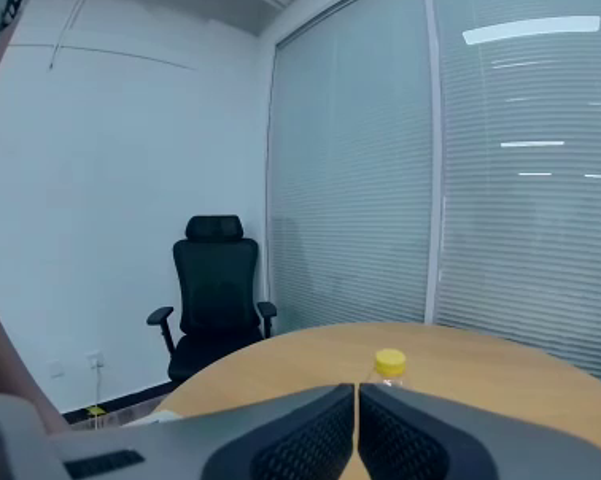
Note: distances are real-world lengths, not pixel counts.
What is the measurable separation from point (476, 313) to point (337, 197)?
0.73 metres

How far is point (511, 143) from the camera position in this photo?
1.725ft

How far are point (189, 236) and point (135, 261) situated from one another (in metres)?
0.34

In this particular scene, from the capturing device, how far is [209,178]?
1.50 meters

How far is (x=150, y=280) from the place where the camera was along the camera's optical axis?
1.33 meters

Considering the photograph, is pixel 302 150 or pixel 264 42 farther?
pixel 264 42

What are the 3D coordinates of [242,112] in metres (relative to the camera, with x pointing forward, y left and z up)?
(1.589, 0.418, 0.870)

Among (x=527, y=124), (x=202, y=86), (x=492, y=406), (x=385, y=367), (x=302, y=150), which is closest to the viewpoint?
(x=385, y=367)

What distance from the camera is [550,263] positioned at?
445 millimetres

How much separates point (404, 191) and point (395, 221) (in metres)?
0.12

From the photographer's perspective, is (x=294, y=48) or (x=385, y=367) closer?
(x=385, y=367)

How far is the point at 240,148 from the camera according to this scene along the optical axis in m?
1.60

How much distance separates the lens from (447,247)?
0.70 meters

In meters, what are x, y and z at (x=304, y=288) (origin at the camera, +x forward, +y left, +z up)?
(1.271, -0.017, -0.257)

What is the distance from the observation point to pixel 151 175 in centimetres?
131.6

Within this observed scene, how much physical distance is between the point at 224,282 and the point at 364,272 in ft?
2.71

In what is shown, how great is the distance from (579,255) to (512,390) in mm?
433

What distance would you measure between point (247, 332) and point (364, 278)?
79.5cm

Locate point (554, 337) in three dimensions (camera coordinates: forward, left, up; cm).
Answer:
(41.8, -71.5, -27.8)

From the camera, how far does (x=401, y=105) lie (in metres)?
0.81

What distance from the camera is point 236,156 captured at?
158.5 cm

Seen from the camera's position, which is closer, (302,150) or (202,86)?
(302,150)

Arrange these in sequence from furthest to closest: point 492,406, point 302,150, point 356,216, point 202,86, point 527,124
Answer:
point 202,86
point 302,150
point 356,216
point 527,124
point 492,406
